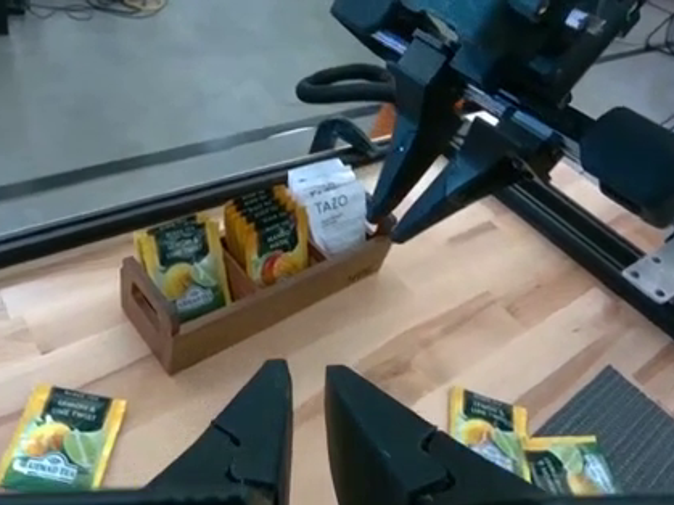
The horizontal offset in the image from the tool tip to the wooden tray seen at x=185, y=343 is 71 mm to the left.
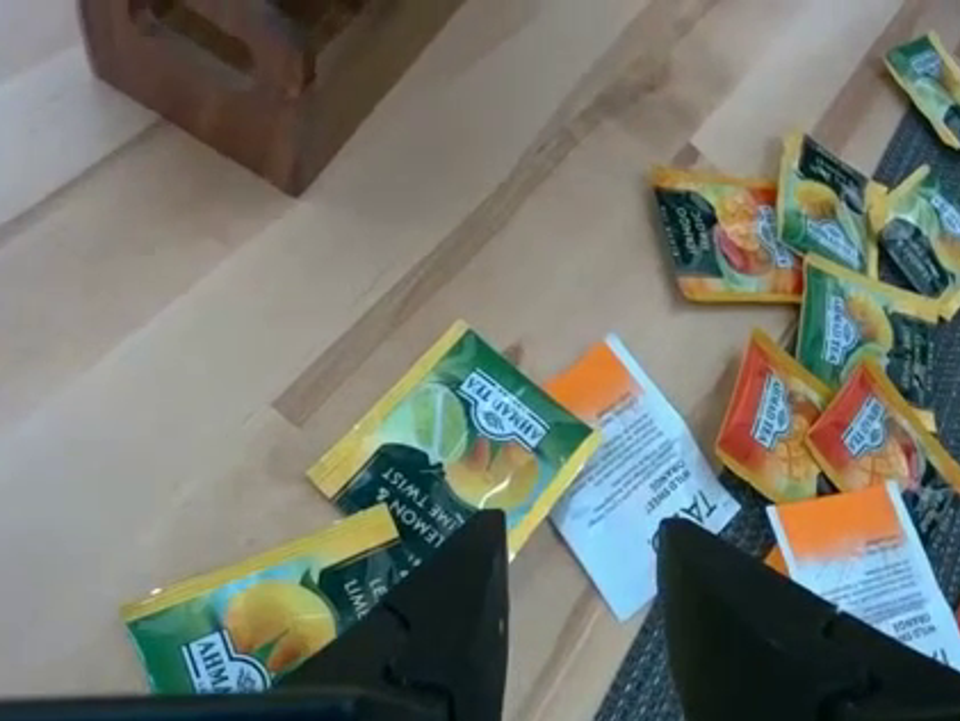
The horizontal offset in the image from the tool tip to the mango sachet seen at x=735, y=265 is 78 mm to the right.
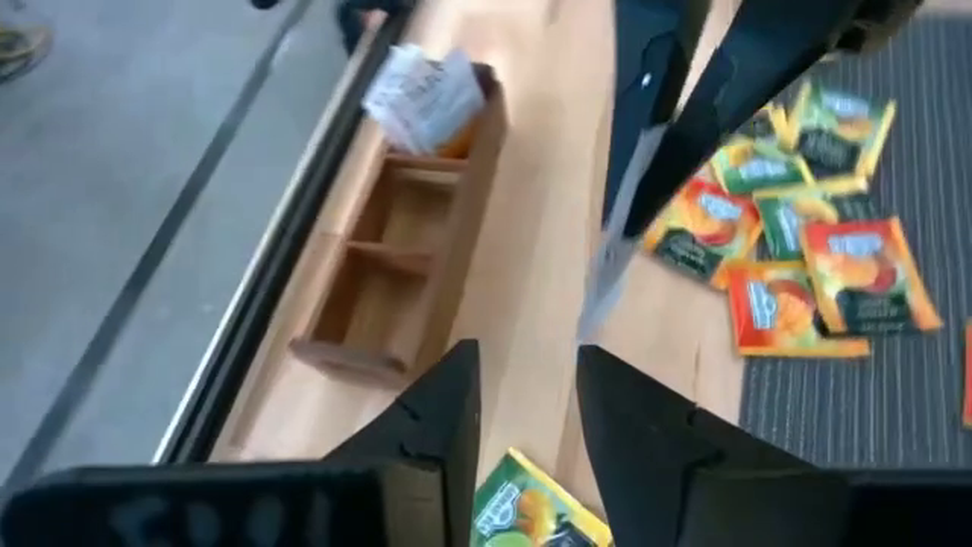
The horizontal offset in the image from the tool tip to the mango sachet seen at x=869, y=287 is 228 mm to the right.
